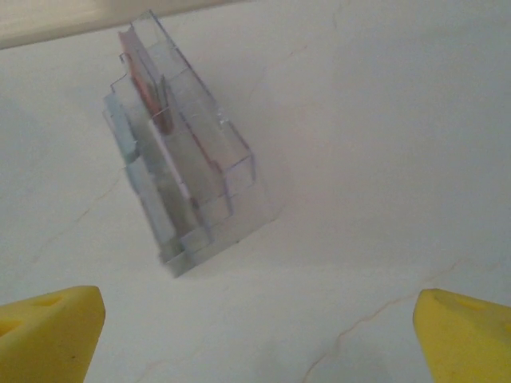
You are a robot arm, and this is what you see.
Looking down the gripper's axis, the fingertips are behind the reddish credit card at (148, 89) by 20cm.
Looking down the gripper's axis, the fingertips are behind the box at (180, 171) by 14cm.
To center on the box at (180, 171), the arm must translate left.
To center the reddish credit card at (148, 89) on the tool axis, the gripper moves 9cm left and 3cm up.
